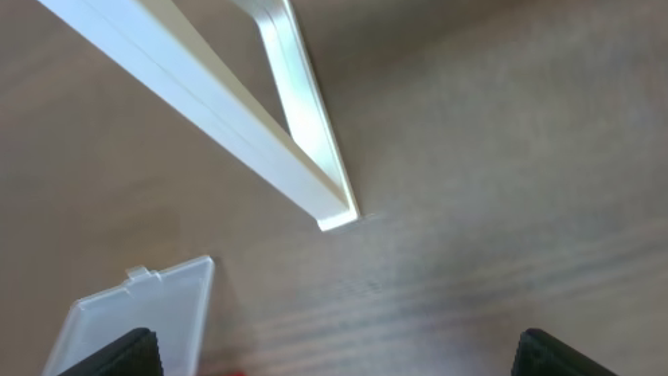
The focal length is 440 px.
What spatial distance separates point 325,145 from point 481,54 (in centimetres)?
11.1

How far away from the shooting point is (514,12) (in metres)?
0.27

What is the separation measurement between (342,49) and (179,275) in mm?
196

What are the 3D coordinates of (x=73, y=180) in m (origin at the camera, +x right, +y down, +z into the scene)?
(-0.215, -0.006, 0.363)

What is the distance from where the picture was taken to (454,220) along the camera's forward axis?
260 mm

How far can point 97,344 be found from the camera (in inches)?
12.35

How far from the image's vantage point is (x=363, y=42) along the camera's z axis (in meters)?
0.30

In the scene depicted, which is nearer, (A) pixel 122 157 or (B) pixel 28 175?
(A) pixel 122 157

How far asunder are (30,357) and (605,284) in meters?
0.41

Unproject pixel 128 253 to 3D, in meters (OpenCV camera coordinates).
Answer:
(-0.156, 0.050, 0.332)

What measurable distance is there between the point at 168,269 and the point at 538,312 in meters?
0.24

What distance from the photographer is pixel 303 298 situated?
28.2cm

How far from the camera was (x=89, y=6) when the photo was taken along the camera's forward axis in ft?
0.39

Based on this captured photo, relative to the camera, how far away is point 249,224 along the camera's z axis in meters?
0.30

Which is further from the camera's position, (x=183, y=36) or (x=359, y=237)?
(x=359, y=237)

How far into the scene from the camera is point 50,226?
1.188 ft

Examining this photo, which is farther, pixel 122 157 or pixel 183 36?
pixel 122 157

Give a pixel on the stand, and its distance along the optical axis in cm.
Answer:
(292, 116), 29.1 cm
